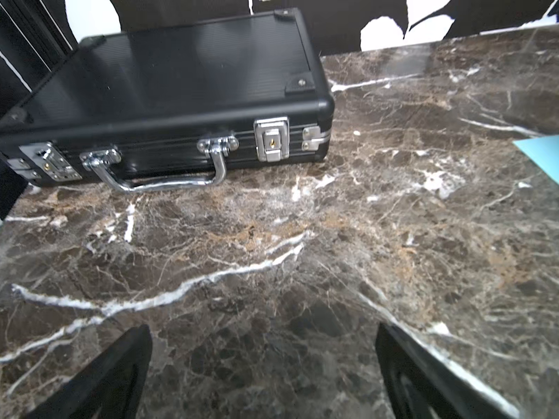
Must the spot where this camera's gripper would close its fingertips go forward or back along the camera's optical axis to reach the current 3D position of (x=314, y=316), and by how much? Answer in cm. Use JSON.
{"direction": "forward", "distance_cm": 5.4}

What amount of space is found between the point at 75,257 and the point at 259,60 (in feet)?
0.74

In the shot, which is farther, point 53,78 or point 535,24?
point 535,24

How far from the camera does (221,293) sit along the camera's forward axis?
160mm

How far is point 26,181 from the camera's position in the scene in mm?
241

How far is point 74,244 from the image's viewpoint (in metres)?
0.19

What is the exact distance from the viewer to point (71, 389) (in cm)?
6.1

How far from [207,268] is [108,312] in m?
0.07

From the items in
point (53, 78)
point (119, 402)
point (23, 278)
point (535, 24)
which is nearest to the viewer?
point (119, 402)

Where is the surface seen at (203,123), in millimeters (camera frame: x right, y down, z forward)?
(-62, -65, 185)

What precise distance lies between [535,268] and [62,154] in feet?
1.23

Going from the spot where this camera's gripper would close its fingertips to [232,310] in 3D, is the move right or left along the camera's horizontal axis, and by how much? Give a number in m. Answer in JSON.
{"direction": "left", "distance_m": 0.025}

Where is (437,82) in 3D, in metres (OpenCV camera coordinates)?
(0.190, -0.144, 0.292)

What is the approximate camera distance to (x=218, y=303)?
6.16 inches

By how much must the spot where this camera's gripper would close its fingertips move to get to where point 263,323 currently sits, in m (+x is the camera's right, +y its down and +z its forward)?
(-0.004, 0.019, 0.052)

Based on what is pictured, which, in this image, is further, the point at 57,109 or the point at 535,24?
the point at 535,24

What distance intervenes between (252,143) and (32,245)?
8.07 inches

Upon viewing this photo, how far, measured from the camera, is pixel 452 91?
279 millimetres

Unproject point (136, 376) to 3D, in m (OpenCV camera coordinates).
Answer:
(-0.052, 0.057, 0.084)

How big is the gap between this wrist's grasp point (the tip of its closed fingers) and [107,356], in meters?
0.05

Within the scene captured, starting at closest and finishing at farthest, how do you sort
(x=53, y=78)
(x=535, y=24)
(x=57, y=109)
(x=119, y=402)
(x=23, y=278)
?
(x=119, y=402)
(x=23, y=278)
(x=57, y=109)
(x=53, y=78)
(x=535, y=24)

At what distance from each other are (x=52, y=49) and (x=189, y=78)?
298mm

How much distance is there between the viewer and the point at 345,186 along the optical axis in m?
0.21

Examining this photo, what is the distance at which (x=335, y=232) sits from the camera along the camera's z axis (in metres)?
0.18

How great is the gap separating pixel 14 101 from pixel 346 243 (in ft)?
1.42

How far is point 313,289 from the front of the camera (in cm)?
15.9

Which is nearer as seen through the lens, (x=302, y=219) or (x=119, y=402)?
(x=119, y=402)
